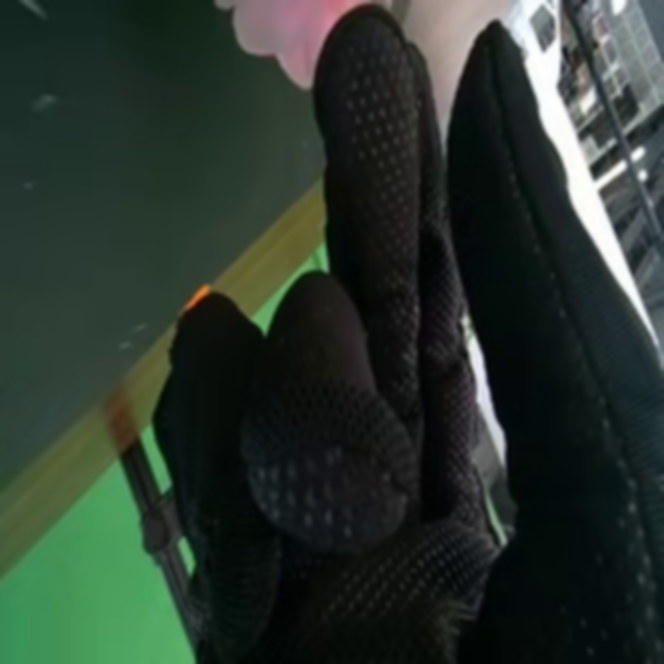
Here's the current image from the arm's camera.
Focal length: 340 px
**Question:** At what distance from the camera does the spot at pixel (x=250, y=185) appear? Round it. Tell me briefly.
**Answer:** 19 centimeters.

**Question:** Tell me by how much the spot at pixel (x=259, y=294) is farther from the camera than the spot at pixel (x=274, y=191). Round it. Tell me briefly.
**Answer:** 11 centimeters.

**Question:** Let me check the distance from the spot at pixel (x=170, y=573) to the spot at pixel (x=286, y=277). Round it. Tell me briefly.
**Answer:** Straight line: 20 centimeters.

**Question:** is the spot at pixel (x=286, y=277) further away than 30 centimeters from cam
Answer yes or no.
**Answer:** Yes

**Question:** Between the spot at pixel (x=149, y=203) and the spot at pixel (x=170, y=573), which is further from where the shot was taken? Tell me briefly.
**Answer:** Farther: the spot at pixel (x=170, y=573)

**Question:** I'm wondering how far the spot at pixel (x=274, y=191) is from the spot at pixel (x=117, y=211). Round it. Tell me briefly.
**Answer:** It's about 10 centimeters.

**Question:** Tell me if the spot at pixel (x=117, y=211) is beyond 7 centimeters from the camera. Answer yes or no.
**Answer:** Yes

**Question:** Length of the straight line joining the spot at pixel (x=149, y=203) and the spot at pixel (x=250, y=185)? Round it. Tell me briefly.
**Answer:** roughly 6 centimeters

